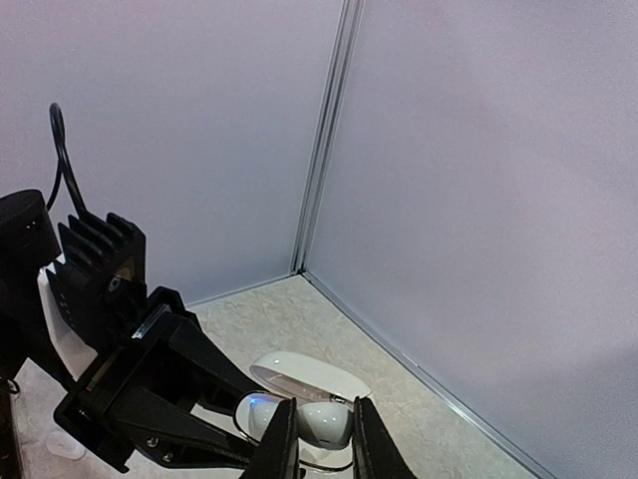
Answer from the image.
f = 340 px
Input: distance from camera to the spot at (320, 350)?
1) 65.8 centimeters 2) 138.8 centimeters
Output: 1) 65.8 centimeters
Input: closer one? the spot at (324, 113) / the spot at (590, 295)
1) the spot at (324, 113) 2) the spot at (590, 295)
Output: 2) the spot at (590, 295)
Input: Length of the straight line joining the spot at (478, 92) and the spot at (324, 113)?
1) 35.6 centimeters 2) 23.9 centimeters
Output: 1) 35.6 centimeters
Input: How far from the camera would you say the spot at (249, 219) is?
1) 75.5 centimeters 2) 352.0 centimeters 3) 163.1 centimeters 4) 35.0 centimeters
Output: 1) 75.5 centimeters
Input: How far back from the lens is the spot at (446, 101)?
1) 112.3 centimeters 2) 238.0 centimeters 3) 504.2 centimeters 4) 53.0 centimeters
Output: 4) 53.0 centimeters
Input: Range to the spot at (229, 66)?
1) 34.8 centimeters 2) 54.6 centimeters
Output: 2) 54.6 centimeters
